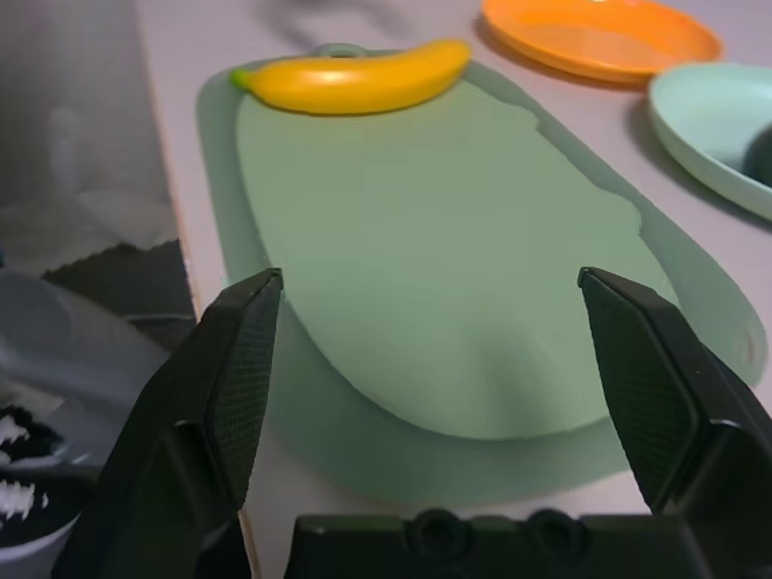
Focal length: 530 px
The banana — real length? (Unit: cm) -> roughly 13.5 cm
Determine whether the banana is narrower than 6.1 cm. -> yes
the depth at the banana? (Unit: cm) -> roughly 31.4 cm
